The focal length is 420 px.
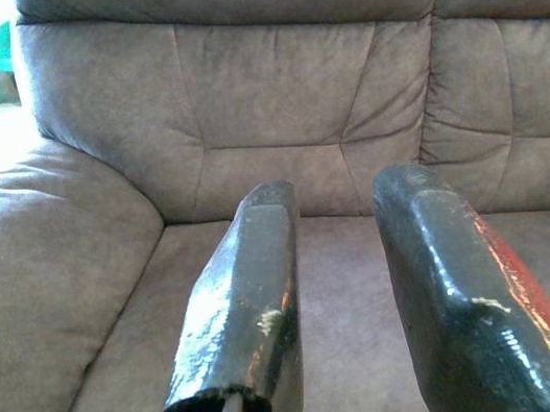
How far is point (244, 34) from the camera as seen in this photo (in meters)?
0.648

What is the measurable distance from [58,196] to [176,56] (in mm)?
269

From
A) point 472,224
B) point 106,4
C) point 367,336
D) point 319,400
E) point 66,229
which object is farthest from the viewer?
point 106,4

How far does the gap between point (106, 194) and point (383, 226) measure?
0.621 meters

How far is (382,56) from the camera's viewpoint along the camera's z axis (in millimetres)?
660

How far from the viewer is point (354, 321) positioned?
1.604 feet

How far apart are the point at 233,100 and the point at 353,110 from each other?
0.193m

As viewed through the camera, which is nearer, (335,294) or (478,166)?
(335,294)

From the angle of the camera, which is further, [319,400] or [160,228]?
[160,228]

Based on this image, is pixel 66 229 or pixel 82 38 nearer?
pixel 66 229

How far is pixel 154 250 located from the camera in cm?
66.5

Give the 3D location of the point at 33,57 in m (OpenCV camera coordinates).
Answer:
(-0.374, -0.230, 0.664)

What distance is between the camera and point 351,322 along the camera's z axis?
0.489 meters

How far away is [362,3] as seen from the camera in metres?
0.634

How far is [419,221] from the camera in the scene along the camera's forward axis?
6.7cm

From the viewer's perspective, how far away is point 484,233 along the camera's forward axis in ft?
0.212

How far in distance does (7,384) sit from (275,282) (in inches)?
16.89

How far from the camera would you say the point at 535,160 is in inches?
26.64

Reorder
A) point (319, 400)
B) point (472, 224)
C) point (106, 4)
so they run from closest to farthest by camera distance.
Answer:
point (472, 224), point (319, 400), point (106, 4)

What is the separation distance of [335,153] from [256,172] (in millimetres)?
134

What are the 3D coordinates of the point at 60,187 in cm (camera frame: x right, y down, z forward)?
(-30.5, -2.7, 60.7)

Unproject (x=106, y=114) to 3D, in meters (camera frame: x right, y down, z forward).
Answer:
(-0.259, -0.143, 0.659)

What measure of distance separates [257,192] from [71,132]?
27.02 inches
